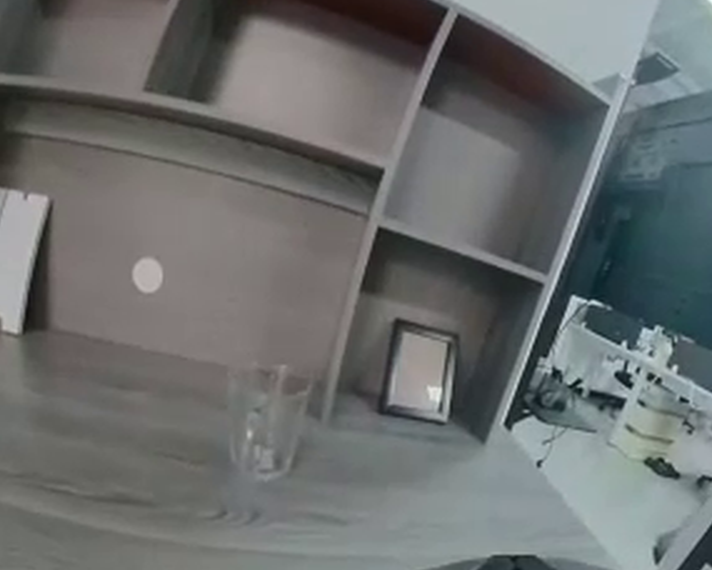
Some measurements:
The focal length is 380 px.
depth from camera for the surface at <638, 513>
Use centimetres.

Approximately 144.8 cm

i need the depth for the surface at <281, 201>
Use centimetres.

Approximately 60.2 cm

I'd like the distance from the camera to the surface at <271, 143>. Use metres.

Approximately 0.544 m

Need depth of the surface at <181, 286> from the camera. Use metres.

Approximately 0.619 m

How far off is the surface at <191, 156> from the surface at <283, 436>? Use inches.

Approximately 16.9 in

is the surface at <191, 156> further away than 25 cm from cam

Yep

